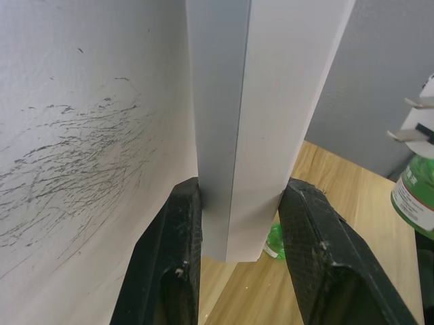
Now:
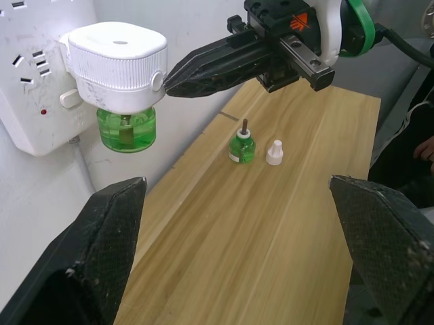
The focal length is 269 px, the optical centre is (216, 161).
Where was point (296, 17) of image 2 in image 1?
out of view
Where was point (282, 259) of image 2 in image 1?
out of view
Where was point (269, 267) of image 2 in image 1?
out of view
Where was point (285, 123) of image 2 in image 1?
hidden
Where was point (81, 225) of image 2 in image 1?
on the gripper
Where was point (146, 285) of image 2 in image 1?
out of view
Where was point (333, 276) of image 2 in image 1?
out of view
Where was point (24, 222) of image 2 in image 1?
out of view
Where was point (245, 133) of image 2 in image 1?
hidden
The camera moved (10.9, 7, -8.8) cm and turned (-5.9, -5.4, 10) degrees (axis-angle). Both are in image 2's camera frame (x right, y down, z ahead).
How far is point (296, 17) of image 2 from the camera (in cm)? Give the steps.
Same point in image 1: out of view, so can't triangulate
Depth ≈ 16.4 cm
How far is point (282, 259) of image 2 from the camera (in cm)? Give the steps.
Same point in image 1: out of view, so can't triangulate
Depth ≈ 34.4 cm
